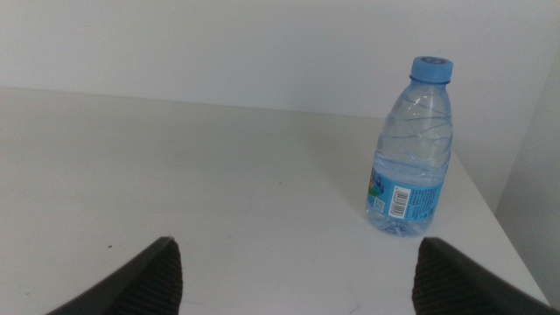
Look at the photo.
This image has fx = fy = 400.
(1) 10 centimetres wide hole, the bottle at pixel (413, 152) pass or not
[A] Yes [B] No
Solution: A
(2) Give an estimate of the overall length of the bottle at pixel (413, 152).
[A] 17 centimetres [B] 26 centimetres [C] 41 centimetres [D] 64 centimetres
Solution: A
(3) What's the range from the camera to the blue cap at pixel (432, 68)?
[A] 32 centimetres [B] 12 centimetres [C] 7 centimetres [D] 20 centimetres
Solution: A
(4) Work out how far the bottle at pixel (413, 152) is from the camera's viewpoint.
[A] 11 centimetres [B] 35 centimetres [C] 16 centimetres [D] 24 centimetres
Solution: B
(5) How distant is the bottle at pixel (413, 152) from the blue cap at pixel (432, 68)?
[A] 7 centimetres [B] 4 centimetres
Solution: A
